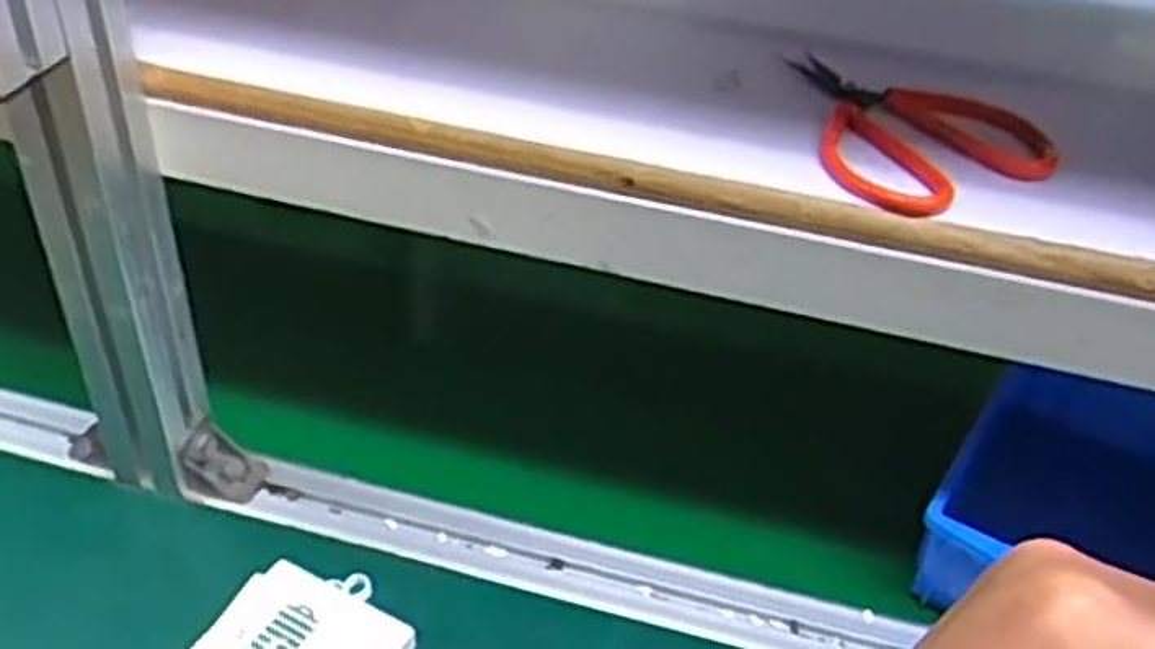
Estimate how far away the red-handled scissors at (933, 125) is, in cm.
49.0
